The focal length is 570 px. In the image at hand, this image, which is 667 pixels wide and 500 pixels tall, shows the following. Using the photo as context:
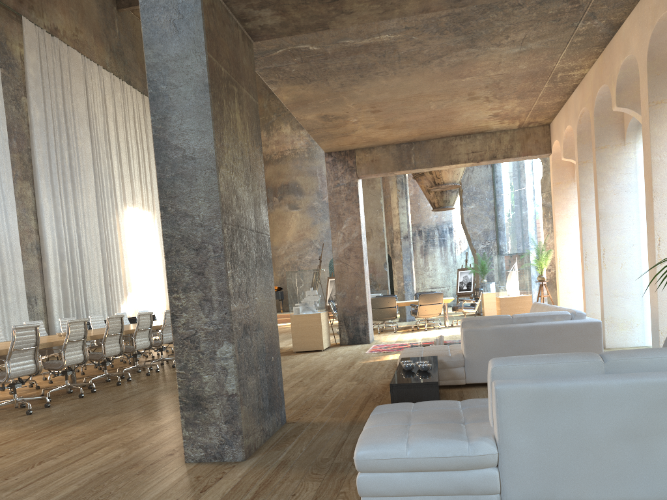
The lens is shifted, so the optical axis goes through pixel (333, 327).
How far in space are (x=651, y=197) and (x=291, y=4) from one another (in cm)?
417

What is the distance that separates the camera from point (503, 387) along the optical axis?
105 inches

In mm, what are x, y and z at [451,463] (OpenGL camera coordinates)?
(562, -649, -2720)

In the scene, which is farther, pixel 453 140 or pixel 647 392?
pixel 453 140

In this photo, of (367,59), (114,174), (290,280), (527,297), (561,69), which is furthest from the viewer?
(290,280)

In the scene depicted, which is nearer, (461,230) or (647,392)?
(647,392)

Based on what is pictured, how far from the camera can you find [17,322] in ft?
44.6

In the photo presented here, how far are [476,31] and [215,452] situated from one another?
211 inches

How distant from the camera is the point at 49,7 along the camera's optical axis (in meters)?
15.8

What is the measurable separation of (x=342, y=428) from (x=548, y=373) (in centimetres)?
222

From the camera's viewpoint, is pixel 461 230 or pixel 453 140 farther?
pixel 461 230

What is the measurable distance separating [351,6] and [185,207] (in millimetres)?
2040

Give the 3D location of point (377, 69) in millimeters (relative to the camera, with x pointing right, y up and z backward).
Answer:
(554, 3254, -7215)

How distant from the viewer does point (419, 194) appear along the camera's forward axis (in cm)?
2417

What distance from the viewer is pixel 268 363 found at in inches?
183

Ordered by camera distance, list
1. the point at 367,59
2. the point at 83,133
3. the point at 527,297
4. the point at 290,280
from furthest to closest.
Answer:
the point at 290,280 → the point at 83,133 → the point at 527,297 → the point at 367,59

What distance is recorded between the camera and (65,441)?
4.99 m

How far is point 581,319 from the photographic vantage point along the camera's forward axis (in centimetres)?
575

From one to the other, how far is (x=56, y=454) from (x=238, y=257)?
2.19 m

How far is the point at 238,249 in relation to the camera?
4101mm

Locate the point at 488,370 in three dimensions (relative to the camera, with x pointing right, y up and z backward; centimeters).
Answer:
(77, -22, -284)

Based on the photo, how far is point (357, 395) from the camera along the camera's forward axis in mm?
6026

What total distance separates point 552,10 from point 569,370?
493 cm
